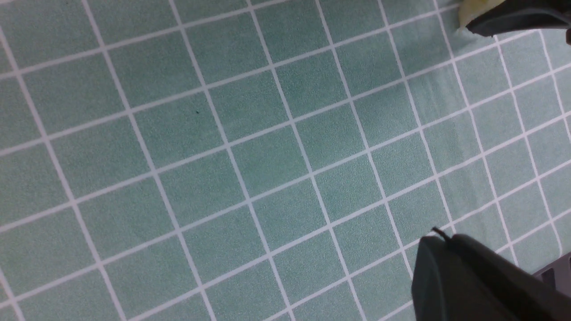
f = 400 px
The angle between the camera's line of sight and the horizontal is 73°.
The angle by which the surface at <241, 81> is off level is 0°.
